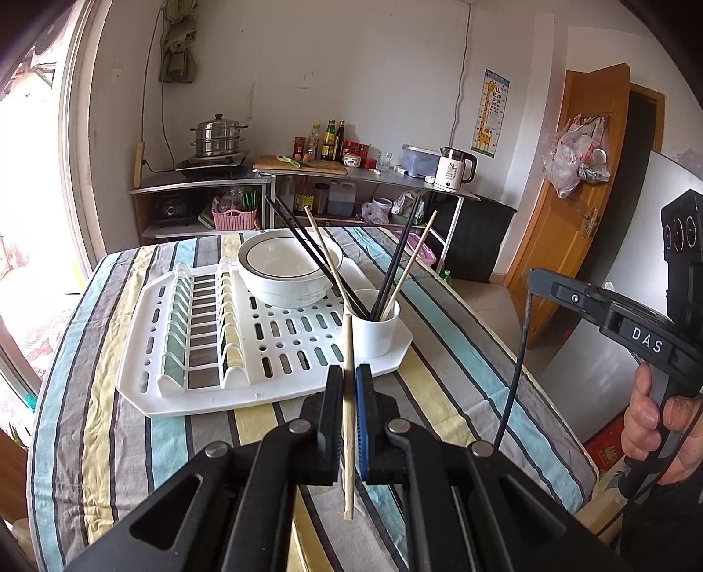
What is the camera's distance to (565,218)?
4.020 feet

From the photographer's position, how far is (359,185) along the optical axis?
5.252 ft

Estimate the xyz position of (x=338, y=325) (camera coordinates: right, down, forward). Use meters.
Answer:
(-0.012, 0.032, 0.383)

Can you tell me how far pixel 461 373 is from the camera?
13.69 inches

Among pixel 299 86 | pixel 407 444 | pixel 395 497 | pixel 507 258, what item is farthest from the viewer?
pixel 507 258

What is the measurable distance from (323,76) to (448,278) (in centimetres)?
145.7

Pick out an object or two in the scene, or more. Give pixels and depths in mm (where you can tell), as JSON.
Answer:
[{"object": "table", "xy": [109, 431]}, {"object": "white cup", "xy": [374, 334], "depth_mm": 310}, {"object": "white bowl", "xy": [285, 273]}, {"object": "white drying rack", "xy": [167, 396], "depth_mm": 236}, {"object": "kettle", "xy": [455, 166], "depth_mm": 1200}, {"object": "wooden chopstick", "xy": [349, 351], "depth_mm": 135}]

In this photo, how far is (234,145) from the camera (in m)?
1.118

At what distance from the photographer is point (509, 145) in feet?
5.069

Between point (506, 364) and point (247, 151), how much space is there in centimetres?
161.8

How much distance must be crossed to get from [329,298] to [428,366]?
0.184 metres

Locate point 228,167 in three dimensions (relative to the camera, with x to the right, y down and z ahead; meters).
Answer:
(-0.543, -0.615, 1.037)

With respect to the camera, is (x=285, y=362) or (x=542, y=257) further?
(x=542, y=257)

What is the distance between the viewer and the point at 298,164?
1.081 metres

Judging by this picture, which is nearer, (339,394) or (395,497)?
(339,394)

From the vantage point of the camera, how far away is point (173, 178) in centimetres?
102.8

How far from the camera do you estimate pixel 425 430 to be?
0.074 m

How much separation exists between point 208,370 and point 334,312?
20.0 centimetres
